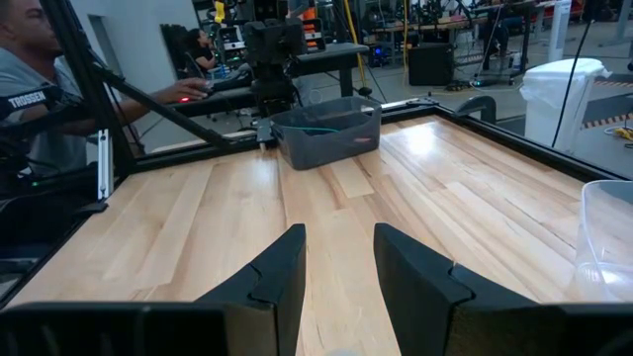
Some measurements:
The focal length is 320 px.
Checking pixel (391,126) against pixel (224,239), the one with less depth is pixel (224,239).
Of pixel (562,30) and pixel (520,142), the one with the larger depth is pixel (562,30).
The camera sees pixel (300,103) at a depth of 73 centimetres.
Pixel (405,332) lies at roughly 8 centimetres from the camera.
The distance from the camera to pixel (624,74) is 374 centimetres.
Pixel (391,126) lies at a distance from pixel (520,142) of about 29 centimetres.
